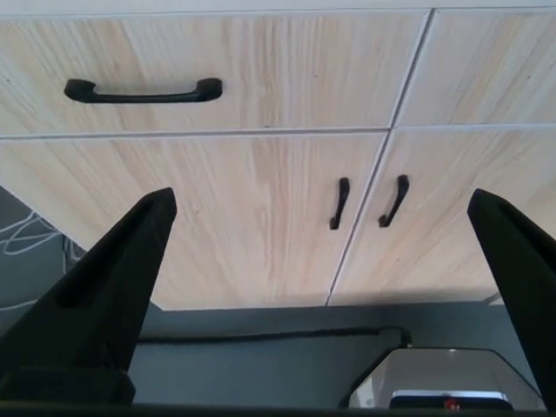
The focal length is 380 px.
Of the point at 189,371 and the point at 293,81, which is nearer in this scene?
the point at 293,81

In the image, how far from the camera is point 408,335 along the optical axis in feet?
3.292

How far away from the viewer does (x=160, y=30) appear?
28.5 cm

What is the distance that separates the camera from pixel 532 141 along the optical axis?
1.331 ft

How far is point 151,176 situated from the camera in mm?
455

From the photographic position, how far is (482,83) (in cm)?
33.0

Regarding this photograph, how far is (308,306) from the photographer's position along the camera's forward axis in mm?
996

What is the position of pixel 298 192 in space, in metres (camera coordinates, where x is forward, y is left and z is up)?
(0.490, -0.026, 0.020)

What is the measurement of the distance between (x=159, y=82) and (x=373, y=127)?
0.667 ft

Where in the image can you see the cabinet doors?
(273, 198)

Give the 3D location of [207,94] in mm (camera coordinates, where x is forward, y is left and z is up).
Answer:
(326, 58, 95)

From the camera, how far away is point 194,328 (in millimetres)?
1021

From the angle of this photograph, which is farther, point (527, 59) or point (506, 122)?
point (506, 122)

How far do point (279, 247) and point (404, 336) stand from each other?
55.3 centimetres

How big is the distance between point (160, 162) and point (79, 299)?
0.359 m

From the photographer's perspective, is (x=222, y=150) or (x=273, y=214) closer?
(x=222, y=150)

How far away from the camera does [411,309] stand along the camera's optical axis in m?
1.042

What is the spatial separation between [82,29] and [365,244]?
49.3 centimetres
